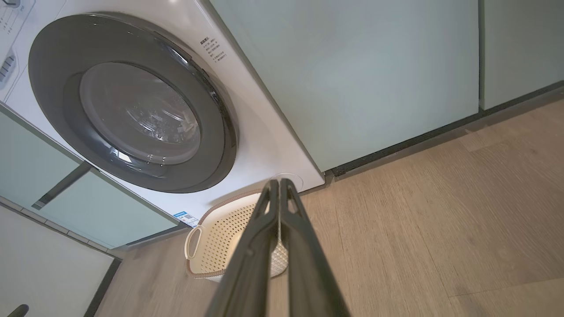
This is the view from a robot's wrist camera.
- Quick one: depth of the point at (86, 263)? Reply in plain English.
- The camera is separated from the point at (86, 263) by 102.0 centimetres.
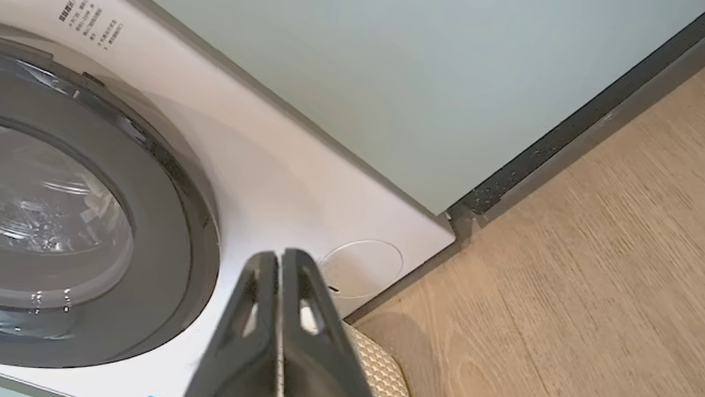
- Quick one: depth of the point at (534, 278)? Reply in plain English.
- The camera is separated from the point at (534, 278) by 61.3 centimetres.
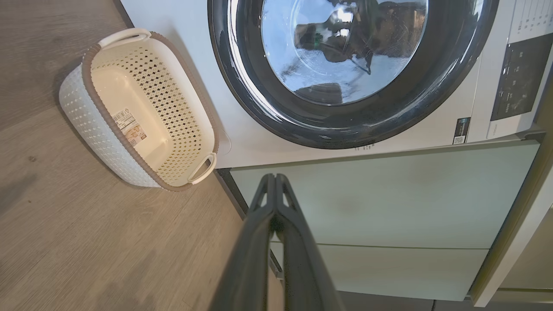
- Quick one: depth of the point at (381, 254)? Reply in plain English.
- The camera is separated from the point at (381, 254) by 78.1 centimetres.
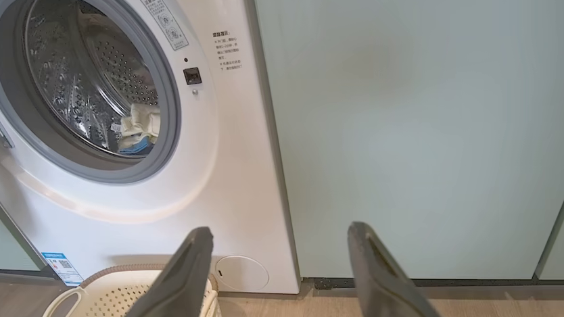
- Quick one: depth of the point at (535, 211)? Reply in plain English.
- The camera is separated from the point at (535, 211) by 48.7 centimetres.
